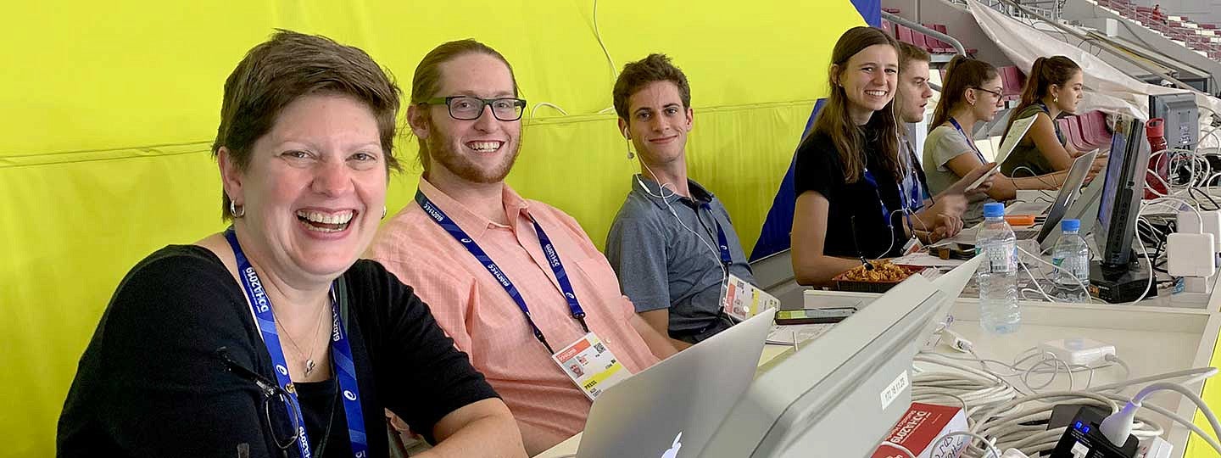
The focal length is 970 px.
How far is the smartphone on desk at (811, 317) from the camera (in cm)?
199.0
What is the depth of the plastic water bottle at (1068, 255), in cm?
222.9
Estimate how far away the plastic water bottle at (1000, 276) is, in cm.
213.5
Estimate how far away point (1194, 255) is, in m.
2.109
